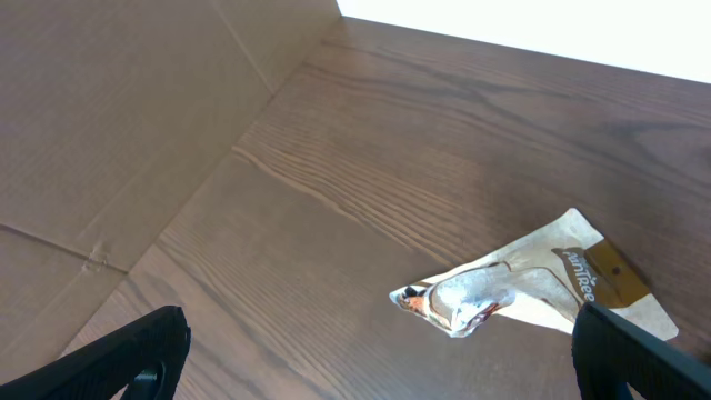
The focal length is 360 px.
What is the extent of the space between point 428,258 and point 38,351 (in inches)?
21.37

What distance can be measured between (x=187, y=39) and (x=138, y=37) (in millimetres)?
64

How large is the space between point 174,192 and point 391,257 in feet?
1.18

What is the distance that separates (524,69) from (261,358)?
52.3 cm

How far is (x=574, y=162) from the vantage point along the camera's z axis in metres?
0.43

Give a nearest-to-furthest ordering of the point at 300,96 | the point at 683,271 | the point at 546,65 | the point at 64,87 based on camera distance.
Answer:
the point at 683,271, the point at 64,87, the point at 546,65, the point at 300,96

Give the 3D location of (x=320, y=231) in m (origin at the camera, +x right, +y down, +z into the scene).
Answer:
(-0.051, 0.042, 0.487)

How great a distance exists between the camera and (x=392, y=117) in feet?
1.78

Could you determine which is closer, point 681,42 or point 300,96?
point 681,42

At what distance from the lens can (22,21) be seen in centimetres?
36.2

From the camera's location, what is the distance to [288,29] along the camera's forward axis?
2.036 feet

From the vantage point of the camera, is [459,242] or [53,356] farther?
[53,356]

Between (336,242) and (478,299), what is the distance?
0.20 meters

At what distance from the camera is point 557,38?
49.0cm

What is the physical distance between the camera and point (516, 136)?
18.39 inches

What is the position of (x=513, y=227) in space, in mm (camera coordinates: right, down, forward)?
(179, 31, 413)

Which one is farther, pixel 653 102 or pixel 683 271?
pixel 653 102

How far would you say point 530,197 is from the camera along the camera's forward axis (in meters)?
0.42

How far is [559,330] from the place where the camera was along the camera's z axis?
35.1 centimetres

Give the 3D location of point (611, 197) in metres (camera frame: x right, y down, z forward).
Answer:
(0.281, -0.004, 0.397)

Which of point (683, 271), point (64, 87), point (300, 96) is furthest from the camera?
point (300, 96)

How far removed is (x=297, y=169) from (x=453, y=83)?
268mm

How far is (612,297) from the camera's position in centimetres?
32.4
